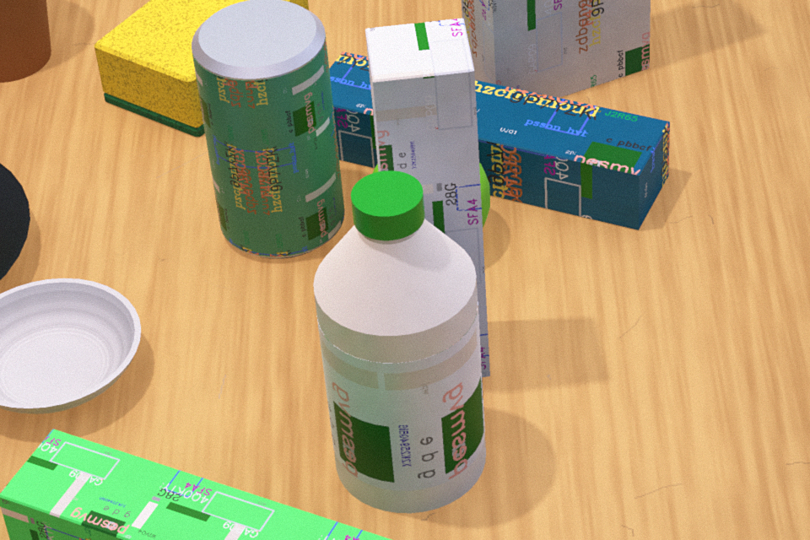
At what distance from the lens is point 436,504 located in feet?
3.056

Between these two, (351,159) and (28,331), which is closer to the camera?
(28,331)

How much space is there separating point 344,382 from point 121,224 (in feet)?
0.834

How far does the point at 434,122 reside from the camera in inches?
35.06

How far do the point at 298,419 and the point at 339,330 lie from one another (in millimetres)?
122

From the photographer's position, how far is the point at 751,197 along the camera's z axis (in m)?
1.083

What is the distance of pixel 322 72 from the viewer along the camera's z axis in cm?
101.3

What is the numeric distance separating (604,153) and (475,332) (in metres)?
0.200

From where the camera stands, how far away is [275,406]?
0.989m

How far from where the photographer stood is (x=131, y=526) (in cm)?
88.9

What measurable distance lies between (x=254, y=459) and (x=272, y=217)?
0.142 metres

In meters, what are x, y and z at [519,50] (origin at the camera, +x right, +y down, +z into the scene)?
(0.062, -0.120, 1.124)

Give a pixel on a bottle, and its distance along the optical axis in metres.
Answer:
(401, 353), 0.866 metres

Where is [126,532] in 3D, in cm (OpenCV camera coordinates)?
(-11.9, 11.3, 88.7)

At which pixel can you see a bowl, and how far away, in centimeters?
(62, 343), 102.6 centimeters

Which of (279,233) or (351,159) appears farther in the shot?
(351,159)

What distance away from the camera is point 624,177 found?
1.048 meters

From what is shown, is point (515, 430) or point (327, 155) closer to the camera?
point (515, 430)

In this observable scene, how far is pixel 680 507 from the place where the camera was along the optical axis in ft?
3.033
